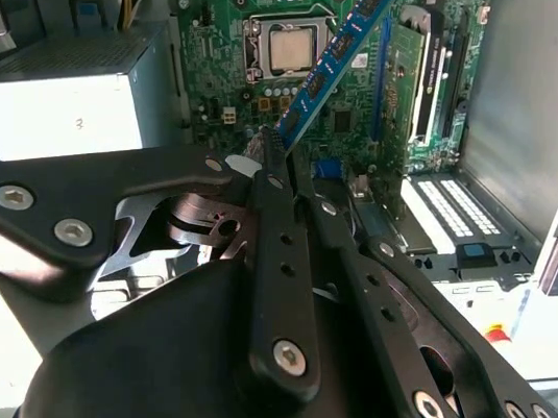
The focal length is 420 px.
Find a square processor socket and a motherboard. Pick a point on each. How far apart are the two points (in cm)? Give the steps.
Square processor socket: at (283, 46), depth: about 32.5 cm
Motherboard: at (264, 1), depth: about 31.2 cm
Offset across the image: about 3.4 cm
Depth offset = 32.5 - 31.2 = 1.3 cm
Straight-line distance = sqrt(offset across the image^2 + depth offset^2) = sqrt(3.4^2 + 1.3^2) = 3.6 cm
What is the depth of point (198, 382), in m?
0.064
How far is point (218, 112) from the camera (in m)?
0.357
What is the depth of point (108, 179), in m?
0.094
